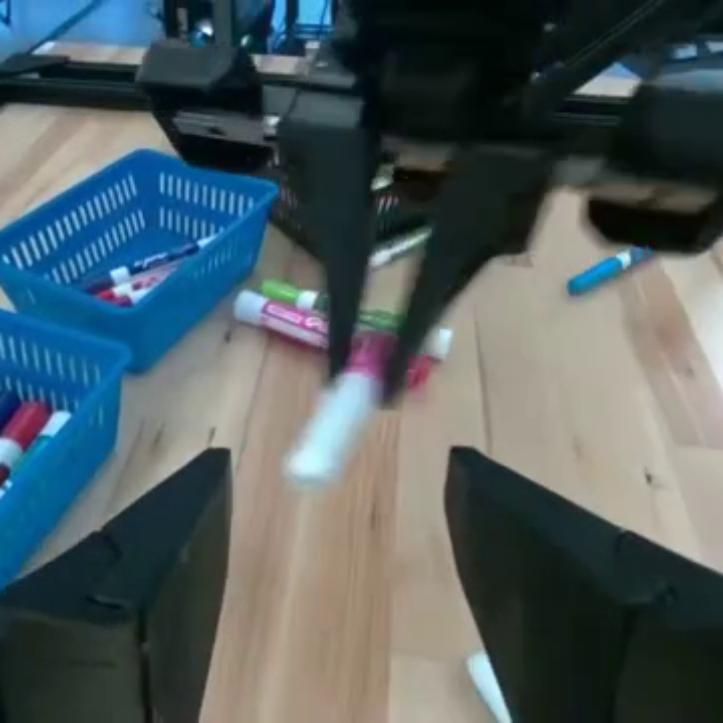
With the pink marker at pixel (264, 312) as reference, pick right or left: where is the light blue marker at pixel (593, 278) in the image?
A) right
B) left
A) right
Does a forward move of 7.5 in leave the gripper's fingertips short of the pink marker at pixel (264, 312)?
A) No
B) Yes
B) Yes
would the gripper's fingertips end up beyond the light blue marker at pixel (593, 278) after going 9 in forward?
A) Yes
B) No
B) No
